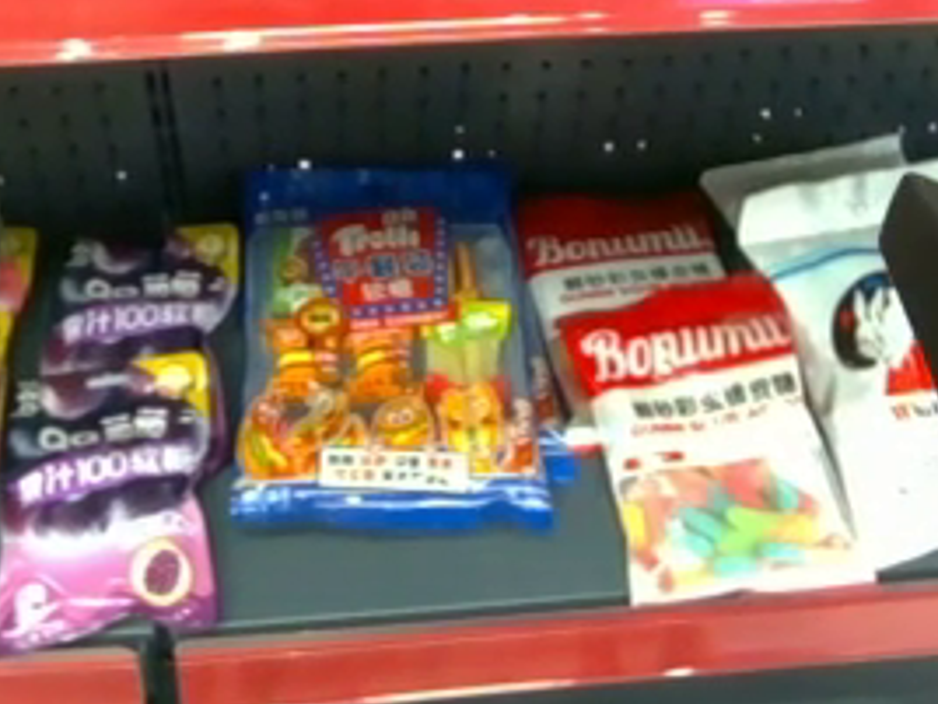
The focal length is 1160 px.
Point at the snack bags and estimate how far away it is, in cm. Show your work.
Pixel: (379, 344)
Edge pixels: (243, 348), (530, 348)
Size in the image = 530 - 243 = 287 px
Physical size ~ 15.5 cm
Distance from the camera = focal length * physical size / size in the image = 1160 * 15.5 / 287 = 62.6 cm
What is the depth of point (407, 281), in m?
0.644
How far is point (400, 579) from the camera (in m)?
0.566
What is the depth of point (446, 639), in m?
0.552
